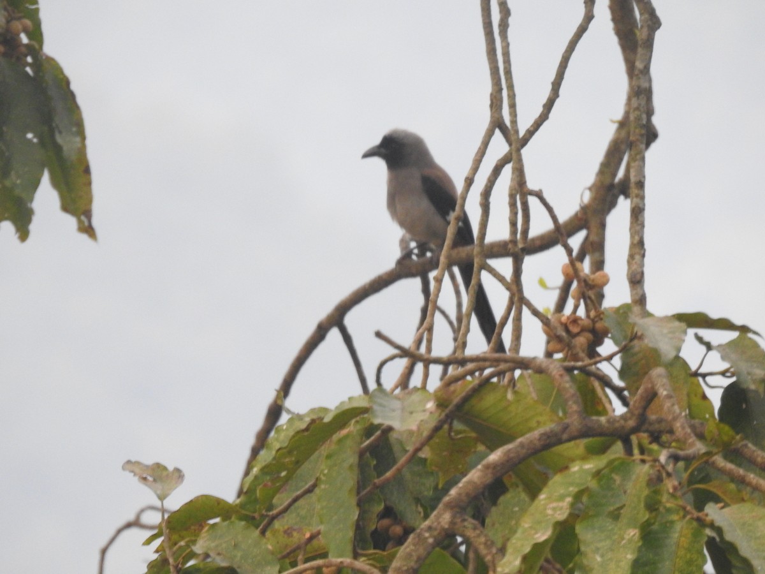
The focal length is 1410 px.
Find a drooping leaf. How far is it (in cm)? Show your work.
Pixel: (65, 145)
Edges: (48, 56), (91, 238)
Size in pixels = sqrt((91 - 48)^2 + (238 - 56)^2) = 187 px
Actual size: about 27.7 cm
Depth = focal length * actual size / size in pixels = 1410 * 27.7 / 187 = 208.9 cm
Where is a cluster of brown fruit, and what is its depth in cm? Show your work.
Pixel: (576, 323)
Edges: (570, 357), (581, 263)
Size in pixels = sqrt((581 - 570)^2 + (357 - 263)^2) = 95 px
Actual size: about 12.0 cm
Depth = focal length * actual size / size in pixels = 1410 * 12.0 / 95 = 178.1 cm
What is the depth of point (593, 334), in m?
1.799
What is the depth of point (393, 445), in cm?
171.1
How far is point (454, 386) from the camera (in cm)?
166.6
